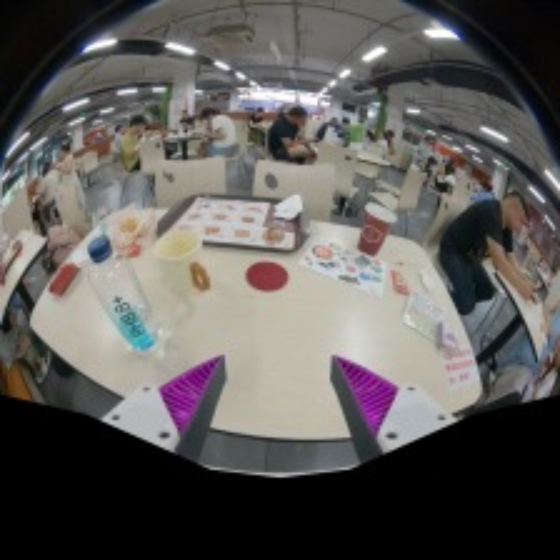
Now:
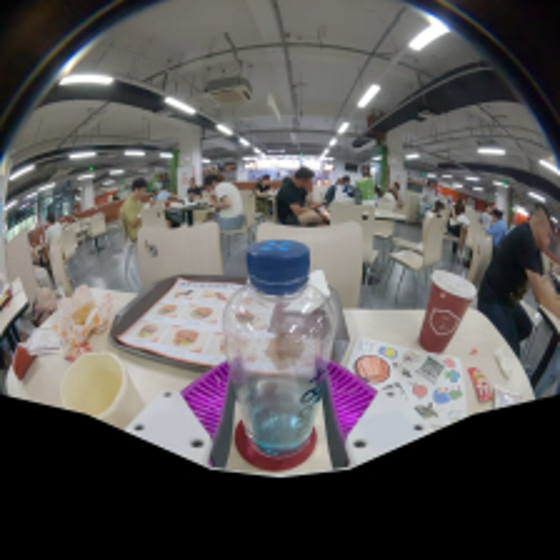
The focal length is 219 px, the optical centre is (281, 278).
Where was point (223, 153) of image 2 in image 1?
[217, 85]
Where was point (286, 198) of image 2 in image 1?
[278, 132]
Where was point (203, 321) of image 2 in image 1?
[222, 221]
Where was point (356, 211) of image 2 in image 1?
[340, 152]
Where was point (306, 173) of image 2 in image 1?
[300, 112]
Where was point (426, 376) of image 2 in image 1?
[357, 264]
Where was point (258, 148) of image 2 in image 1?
[254, 81]
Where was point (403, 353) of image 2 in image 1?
[345, 249]
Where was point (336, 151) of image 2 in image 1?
[335, 91]
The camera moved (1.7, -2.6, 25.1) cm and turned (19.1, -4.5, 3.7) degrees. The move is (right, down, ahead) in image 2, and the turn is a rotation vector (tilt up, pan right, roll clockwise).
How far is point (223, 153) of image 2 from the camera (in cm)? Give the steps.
In image 1: (217, 85)
Lens distortion: too large to triangulate
Estimated depth ≈ 679.2 cm
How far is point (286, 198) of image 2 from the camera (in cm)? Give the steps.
In image 1: (278, 132)
Lens distortion: too large to triangulate
Estimated depth ≈ 240.1 cm
